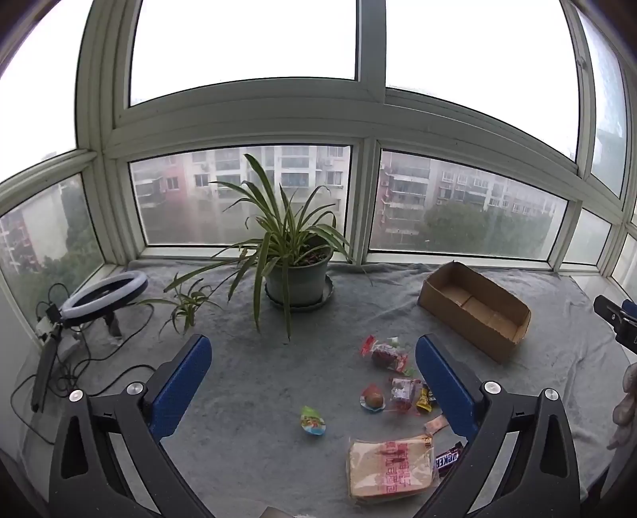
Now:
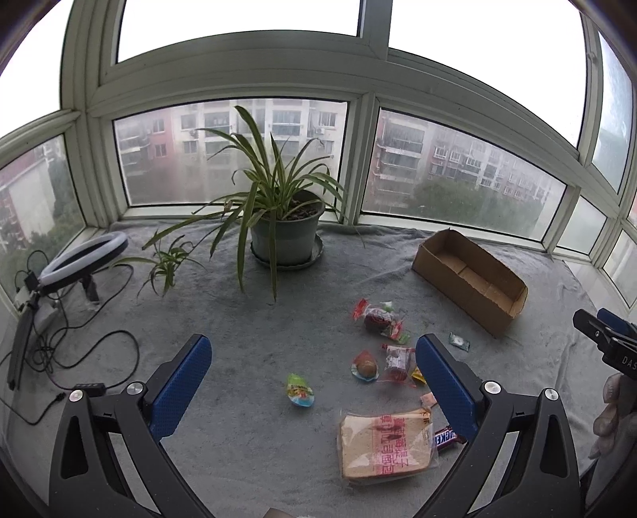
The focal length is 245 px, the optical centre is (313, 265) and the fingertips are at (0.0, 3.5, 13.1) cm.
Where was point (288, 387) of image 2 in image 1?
[302, 418]
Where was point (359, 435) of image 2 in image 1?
[366, 459]
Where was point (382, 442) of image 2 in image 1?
[387, 465]
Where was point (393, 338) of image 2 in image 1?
[399, 371]
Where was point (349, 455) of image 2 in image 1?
[356, 476]
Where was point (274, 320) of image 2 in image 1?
[289, 358]
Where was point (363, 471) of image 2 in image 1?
[369, 490]
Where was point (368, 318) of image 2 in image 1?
[376, 354]
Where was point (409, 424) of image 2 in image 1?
[411, 448]
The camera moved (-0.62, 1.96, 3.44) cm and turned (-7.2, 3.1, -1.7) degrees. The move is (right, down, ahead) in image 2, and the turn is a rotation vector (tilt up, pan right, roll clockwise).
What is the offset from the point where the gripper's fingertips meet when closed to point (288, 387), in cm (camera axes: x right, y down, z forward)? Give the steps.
In image 1: (302, 418)
Lens distortion: too large to triangulate
Estimated depth ≈ 26.8 cm
Right of the camera ≈ -3.0 cm
Down from the camera ≈ 14.8 cm
From the fingertips = (right, down, depth) - fingertips = (-3.0, 14.8, 26.8) - (0.0, 3.5, 13.1) = (-3.0, 11.3, 13.7) cm
Would closing now pinch that exact spot? no
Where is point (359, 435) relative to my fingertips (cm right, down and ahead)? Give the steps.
In image 1: (366, 459)
Lens distortion: too large to triangulate
Estimated depth ≈ 21.9 cm
Right of the camera ≈ 5.1 cm
Down from the camera ≈ 18.7 cm
From the fingertips = (right, down, depth) - fingertips = (5.1, 18.7, 21.9) - (0.0, 3.5, 13.1) = (5.1, 15.2, 8.8) cm
Would closing now pinch that exact spot? no
